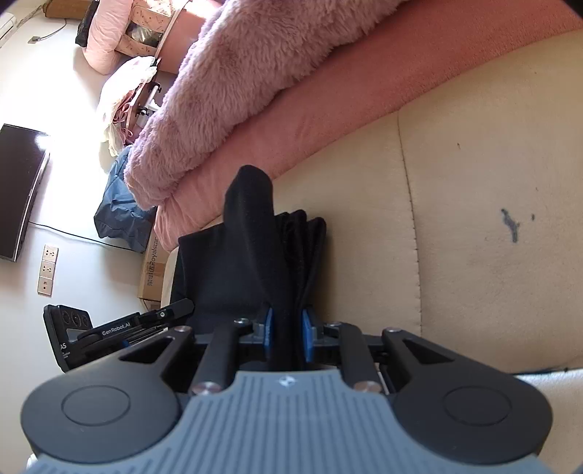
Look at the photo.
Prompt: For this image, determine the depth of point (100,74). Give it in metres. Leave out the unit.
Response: 1.178

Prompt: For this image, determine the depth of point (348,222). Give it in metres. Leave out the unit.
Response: 0.158

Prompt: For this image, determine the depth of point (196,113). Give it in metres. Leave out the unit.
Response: 0.231

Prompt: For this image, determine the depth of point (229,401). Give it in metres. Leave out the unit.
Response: 0.050

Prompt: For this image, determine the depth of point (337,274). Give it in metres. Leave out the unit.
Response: 0.157

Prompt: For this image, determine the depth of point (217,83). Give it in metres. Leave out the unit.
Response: 0.193

